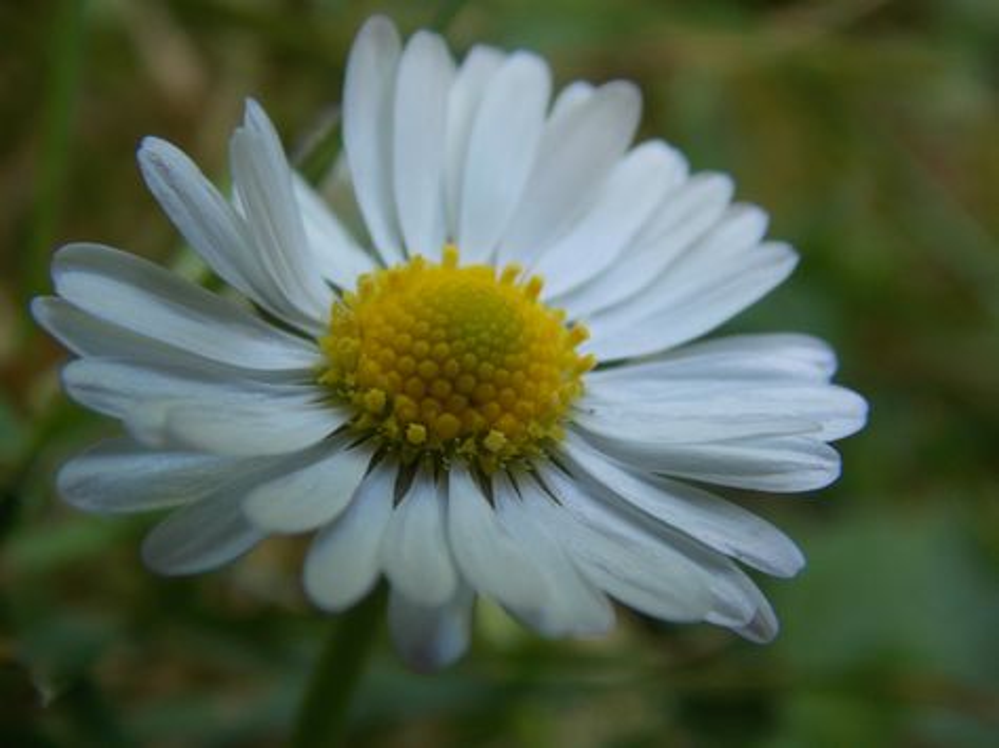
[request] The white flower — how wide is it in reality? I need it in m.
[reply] 0.023
